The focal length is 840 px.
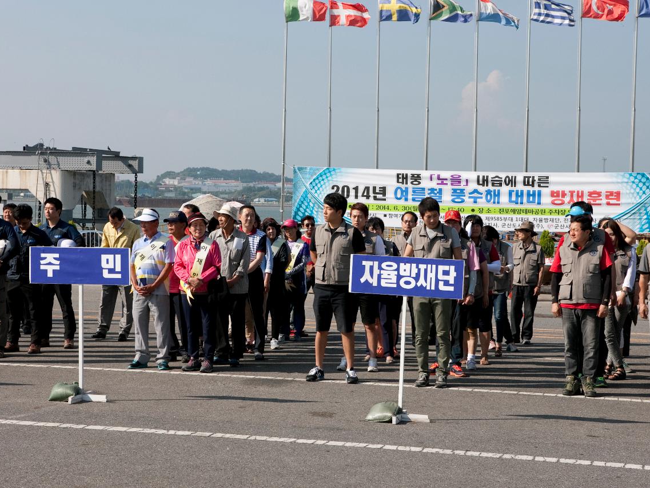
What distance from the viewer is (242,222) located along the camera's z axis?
10785 mm

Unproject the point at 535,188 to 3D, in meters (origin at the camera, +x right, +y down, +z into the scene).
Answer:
(6.11, -1.61, 24.26)

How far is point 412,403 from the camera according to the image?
8.03m

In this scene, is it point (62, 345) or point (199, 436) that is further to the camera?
point (62, 345)

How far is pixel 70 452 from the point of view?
19.7 ft

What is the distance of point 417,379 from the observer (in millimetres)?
9544

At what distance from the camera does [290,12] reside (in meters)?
29.9

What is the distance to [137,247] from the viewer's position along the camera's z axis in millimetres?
9891

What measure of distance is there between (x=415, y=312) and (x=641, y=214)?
16.7m

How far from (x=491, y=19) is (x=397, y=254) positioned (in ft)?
70.6

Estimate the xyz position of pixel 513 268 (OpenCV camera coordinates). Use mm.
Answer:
(2768, 352, 12268)

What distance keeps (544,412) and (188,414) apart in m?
3.27

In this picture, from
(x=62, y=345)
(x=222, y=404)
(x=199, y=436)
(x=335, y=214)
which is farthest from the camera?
(x=62, y=345)

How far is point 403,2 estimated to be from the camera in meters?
30.6

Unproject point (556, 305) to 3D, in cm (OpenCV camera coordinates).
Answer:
(242, 64, 874)

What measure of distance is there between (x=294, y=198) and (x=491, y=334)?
15042mm

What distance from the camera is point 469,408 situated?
790 cm

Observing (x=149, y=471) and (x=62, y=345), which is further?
(x=62, y=345)

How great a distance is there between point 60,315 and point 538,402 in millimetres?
9840

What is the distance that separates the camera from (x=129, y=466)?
567 cm

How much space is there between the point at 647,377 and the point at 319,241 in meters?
4.20

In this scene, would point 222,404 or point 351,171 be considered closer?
point 222,404

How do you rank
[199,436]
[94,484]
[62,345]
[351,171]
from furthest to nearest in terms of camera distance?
1. [351,171]
2. [62,345]
3. [199,436]
4. [94,484]
